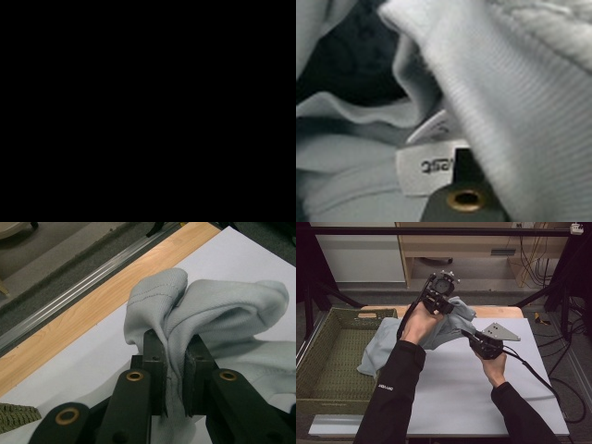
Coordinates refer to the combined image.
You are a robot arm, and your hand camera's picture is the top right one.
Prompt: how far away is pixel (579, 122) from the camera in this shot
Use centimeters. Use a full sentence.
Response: The depth of pixel (579, 122) is 6.6 cm.

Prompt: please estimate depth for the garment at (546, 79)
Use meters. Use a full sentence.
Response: In this image, the depth of the garment at (546, 79) is roughly 0.067 m.

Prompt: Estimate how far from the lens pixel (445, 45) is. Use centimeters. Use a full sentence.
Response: The camera is separated from pixel (445, 45) by 7.8 cm.

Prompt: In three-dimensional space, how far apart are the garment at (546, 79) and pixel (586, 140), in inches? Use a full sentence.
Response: In the real scene, the garment at (546, 79) and pixel (586, 140) are separated by 0.4 in, point to point.

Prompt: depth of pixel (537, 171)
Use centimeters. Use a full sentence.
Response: The camera is separated from pixel (537, 171) by 7.1 cm.

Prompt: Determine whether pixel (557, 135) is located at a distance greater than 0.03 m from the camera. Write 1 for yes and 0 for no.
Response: 1

